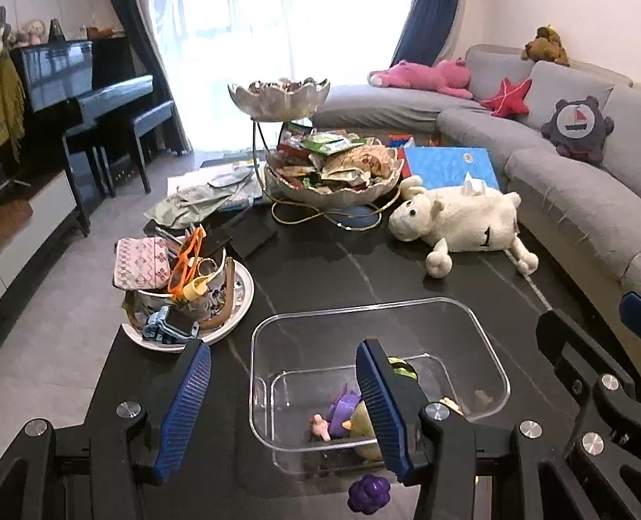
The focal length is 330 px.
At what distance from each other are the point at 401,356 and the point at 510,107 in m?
1.947

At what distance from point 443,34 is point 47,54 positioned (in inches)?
112.35

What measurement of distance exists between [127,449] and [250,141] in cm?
286.0

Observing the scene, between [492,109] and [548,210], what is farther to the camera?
[492,109]

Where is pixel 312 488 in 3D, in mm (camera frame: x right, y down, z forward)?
(-1, 227, 273)

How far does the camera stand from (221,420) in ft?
1.094

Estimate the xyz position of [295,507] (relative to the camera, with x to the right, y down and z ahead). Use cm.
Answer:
(-1.7, 24.0, 25.6)

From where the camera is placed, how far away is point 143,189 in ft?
6.309

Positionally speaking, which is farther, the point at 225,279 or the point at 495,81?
the point at 495,81

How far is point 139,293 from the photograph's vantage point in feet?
1.313

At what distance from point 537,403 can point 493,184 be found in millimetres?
532

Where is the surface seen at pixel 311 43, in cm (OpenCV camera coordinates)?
(-2.5, -175.4, 227.5)

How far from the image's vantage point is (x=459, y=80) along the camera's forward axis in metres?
2.072

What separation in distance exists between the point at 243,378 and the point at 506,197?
582mm

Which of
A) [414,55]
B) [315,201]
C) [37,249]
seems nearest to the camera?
[315,201]

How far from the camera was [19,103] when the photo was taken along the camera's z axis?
948 millimetres

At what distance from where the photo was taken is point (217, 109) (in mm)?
2484

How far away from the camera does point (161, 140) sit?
7.963 ft

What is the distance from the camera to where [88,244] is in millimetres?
1398

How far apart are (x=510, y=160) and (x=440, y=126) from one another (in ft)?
2.150

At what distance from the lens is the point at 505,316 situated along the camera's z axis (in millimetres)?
457

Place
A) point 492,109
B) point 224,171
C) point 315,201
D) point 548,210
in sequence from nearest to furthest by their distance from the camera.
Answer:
point 315,201 < point 224,171 < point 548,210 < point 492,109

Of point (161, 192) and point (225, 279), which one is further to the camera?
point (161, 192)
